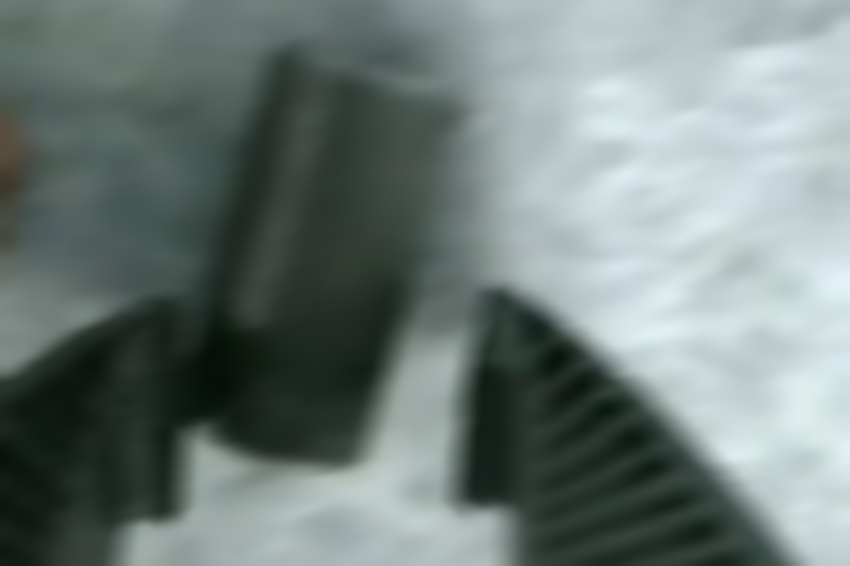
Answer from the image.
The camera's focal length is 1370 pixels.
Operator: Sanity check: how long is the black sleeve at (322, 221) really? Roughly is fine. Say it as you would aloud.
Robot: three centimetres
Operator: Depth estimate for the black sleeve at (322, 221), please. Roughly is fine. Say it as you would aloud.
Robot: twelve centimetres
